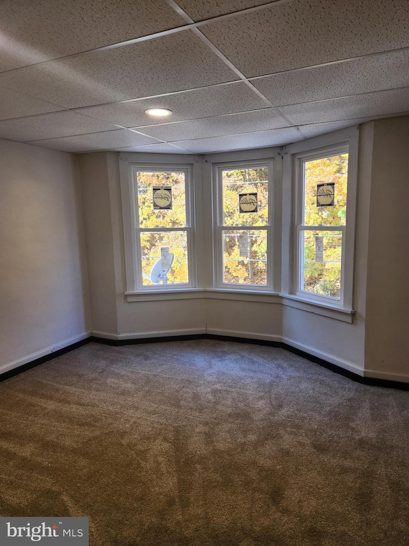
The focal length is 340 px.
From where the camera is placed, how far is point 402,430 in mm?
2455

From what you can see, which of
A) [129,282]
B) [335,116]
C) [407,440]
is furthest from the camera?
[129,282]

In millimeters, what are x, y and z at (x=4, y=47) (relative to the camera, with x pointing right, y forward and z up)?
(-922, 1557, 1035)

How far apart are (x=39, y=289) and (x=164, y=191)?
1868 mm

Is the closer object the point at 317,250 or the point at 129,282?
the point at 317,250

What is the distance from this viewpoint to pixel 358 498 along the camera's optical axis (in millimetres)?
1869

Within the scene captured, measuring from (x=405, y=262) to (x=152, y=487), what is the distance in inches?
104

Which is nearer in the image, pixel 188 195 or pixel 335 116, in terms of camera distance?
pixel 335 116

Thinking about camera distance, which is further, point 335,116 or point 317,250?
point 317,250

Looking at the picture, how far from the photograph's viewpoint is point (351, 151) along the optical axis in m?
3.12

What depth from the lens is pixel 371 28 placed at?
1474 millimetres

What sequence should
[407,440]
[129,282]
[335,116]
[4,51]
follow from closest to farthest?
[4,51] < [407,440] < [335,116] < [129,282]

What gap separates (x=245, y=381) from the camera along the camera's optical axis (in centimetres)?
329

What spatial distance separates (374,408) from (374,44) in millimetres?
2547

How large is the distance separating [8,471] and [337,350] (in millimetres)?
2923

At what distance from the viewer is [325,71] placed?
6.19 feet

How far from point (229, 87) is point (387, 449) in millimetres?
2567

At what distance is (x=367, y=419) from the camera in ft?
8.57

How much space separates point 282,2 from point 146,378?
308 cm

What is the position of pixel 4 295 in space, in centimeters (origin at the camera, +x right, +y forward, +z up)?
(-199, 338, -22)

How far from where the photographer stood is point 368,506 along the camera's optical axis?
181 cm

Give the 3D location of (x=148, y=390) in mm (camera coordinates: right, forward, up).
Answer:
(-520, 3145, -1087)

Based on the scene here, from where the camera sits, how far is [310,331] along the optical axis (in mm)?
3727
